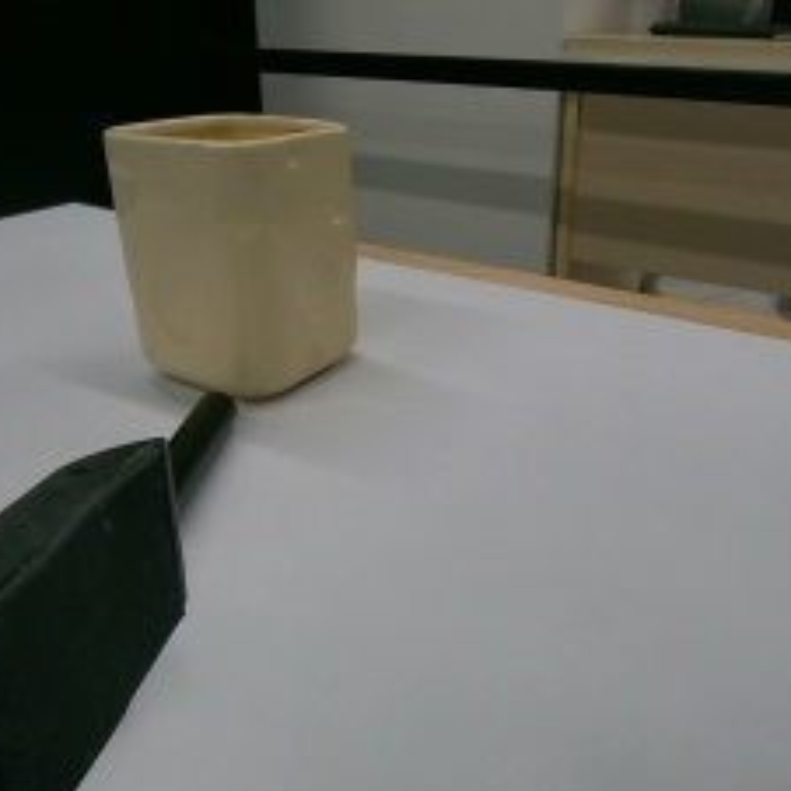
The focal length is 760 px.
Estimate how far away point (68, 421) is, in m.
0.317
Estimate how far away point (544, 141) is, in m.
1.474
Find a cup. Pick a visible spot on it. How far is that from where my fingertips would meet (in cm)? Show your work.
Where the fingertips would meet: at (524, 463), depth ~ 11.2 cm
Cup: at (232, 183), depth ~ 28.6 cm
Ahead = object depth - fingertip depth = 28.6 - 11.2 = 17.4 cm
Right of the fingertips ~ -9.6 cm
Down from the fingertips ~ -9.5 cm
Distance = sqrt(ahead**2 + right**2 + down**2) = sqrt(17.4**2 + (-9.6)**2 + (-9.5)**2) = 22.0 cm
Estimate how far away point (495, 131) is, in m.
1.518
